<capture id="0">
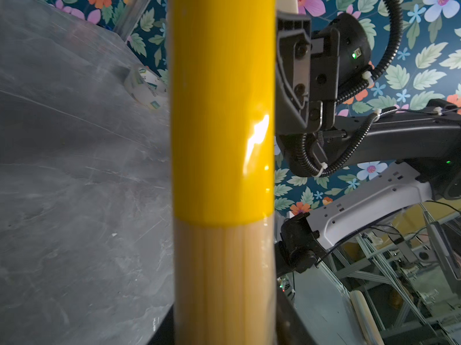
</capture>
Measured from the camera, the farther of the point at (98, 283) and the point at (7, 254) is the point at (98, 283).
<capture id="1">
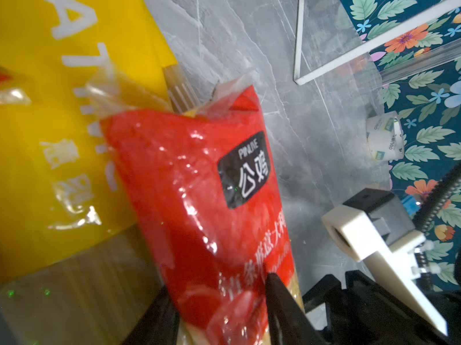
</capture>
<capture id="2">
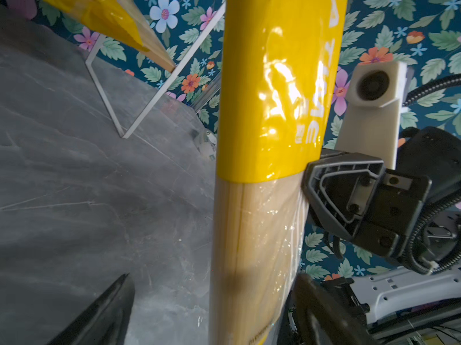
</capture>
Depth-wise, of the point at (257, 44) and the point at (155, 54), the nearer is the point at (257, 44).
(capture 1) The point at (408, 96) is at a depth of 616 mm.
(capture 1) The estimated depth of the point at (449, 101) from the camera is 544 mm.
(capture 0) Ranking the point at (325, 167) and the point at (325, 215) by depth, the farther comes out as the point at (325, 215).
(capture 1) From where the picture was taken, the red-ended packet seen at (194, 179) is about 67 mm away.
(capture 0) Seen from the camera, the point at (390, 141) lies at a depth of 255 mm.
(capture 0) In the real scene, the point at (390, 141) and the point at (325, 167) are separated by 102 mm, point to point.
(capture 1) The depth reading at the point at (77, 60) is 68 mm.
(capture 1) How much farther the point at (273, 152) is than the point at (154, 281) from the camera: 128 mm.
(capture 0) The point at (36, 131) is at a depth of 258 mm.
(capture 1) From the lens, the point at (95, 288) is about 74 mm away.
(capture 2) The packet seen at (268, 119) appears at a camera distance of 87 mm.
